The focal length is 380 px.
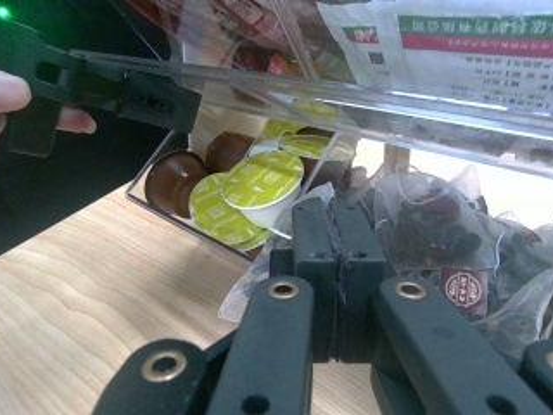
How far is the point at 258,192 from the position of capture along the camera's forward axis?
223 millimetres

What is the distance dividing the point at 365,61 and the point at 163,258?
0.798ft

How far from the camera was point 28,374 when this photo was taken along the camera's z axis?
0.25m

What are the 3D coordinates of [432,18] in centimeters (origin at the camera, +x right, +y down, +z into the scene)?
(5.1, -6.2, 12.1)

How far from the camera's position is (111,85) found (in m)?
0.18

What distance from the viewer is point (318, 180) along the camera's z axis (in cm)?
22.4

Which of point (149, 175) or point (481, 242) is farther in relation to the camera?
point (149, 175)

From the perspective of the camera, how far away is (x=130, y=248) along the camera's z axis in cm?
34.7

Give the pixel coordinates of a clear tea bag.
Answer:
(431,218)

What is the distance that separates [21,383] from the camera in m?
0.25

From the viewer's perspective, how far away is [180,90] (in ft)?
0.66

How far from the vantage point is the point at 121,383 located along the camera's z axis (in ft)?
0.17

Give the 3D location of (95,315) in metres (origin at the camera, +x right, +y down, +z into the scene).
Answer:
(-0.135, 0.081, 0.286)

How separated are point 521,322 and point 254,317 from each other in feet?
0.43

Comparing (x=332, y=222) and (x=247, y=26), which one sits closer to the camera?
(x=332, y=222)

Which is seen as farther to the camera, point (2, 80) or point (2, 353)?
point (2, 353)

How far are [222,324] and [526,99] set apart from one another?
0.22m
